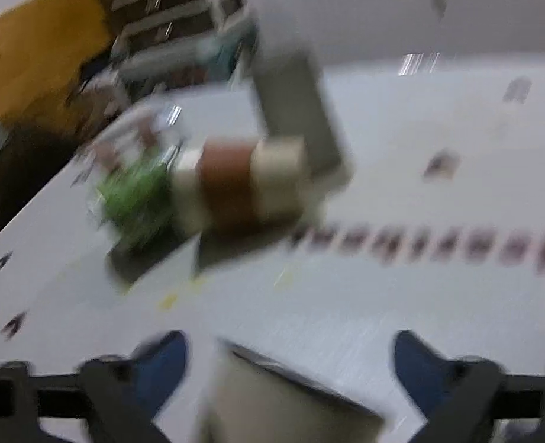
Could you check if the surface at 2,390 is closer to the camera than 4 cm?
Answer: no
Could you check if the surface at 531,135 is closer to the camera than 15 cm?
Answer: no
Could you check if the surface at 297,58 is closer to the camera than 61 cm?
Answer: yes
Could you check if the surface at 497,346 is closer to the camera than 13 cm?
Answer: no
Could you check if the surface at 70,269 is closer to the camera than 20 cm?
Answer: no
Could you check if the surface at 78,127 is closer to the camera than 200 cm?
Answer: yes
